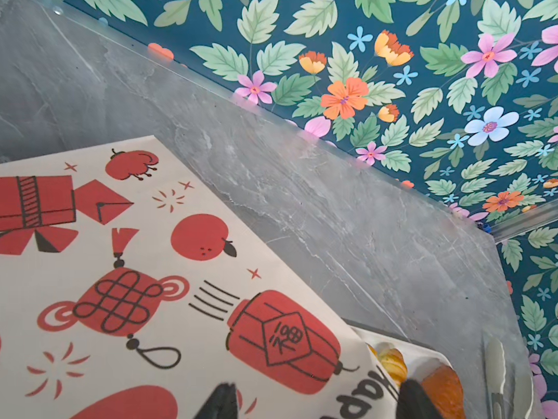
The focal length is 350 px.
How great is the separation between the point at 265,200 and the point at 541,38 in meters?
0.431

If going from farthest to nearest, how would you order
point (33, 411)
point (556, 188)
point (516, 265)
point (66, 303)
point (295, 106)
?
point (516, 265), point (556, 188), point (295, 106), point (66, 303), point (33, 411)

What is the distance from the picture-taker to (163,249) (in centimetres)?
21.3

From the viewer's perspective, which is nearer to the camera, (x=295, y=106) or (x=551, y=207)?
(x=295, y=106)

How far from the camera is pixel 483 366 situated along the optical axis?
1.919 feet

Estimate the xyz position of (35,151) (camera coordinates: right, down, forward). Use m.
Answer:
(-0.216, -0.050, 0.343)

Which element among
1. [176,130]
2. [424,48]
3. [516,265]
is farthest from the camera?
[516,265]

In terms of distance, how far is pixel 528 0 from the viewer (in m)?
0.397

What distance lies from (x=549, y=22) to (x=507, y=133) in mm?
204

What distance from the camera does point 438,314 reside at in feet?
1.881

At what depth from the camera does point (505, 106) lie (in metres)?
0.534

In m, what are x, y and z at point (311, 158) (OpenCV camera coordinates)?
(0.053, -0.075, 0.549)

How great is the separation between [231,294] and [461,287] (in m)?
0.599

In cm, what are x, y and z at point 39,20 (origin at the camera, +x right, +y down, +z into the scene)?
(-24.6, -18.5, 39.5)

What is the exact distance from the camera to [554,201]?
29.05 inches

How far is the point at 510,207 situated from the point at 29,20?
913 mm

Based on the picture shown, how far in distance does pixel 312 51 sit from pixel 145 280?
38.8cm

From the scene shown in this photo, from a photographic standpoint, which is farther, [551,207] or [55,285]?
[551,207]

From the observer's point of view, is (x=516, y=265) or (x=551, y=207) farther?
(x=516, y=265)

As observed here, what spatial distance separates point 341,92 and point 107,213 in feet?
1.309

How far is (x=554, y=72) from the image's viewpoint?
1.555 feet

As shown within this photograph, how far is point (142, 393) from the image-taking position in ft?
0.487

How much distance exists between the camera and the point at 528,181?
0.693m
